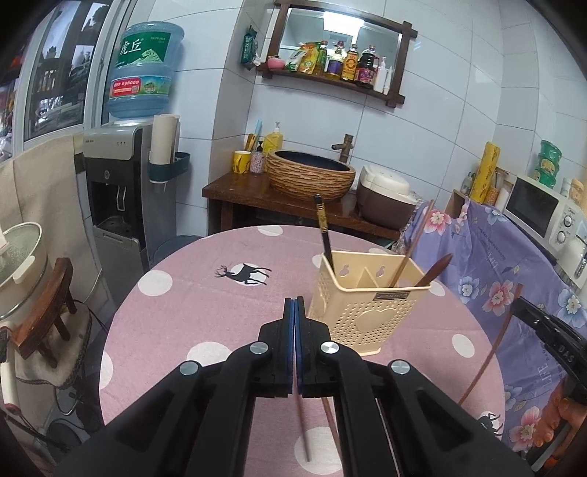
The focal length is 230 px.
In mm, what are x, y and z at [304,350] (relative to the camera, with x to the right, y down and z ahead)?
(4, 38, 76)

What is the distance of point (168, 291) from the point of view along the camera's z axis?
0.349 m

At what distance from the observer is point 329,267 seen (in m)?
0.242

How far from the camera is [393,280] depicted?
12.03 inches

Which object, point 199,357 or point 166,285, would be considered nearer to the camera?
point 199,357

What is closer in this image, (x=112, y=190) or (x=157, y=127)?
(x=157, y=127)

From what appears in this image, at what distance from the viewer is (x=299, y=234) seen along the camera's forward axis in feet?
2.039

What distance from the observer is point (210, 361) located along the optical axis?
10.46 inches

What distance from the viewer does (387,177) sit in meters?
0.714

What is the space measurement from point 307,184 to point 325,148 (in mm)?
447

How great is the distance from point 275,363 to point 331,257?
0.655 ft

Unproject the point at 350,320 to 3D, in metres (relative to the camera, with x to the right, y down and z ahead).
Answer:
(0.066, 0.087, 0.249)

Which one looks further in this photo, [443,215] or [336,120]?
[336,120]

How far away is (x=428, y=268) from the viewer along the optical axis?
76.7 centimetres

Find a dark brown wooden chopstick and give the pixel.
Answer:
(493,349)

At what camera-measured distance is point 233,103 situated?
0.829m

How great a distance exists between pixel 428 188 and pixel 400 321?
116.3 centimetres

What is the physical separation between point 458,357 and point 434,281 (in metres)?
0.269

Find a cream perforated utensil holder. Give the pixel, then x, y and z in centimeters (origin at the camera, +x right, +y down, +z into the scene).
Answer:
(367, 305), at (8.2, 6.6, 23.8)

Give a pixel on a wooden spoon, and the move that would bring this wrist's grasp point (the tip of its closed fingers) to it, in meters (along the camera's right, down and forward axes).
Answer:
(437,272), offset (0.181, -0.002, 0.112)

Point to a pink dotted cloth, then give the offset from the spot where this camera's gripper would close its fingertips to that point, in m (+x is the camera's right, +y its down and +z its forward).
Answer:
(183, 294), offset (-0.193, 0.049, 0.226)
